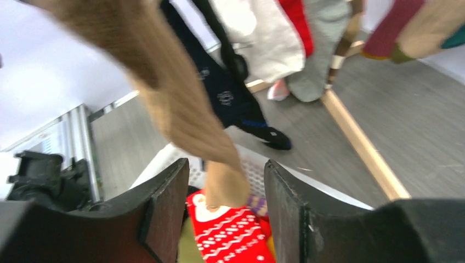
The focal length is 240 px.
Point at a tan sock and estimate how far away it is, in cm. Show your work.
Pixel: (438, 19)
Edges: (413, 18), (443, 41)
Size in the image = √((443 - 413)² + (41 - 18)²) = 38 px
Real size ≈ 4.9 cm
Distance from the camera = focal length · real size / size in the image = 240 · 4.9 / 38 = 30.9 cm
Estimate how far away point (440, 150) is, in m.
0.376
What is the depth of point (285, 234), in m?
0.089
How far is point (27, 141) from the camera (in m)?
0.669
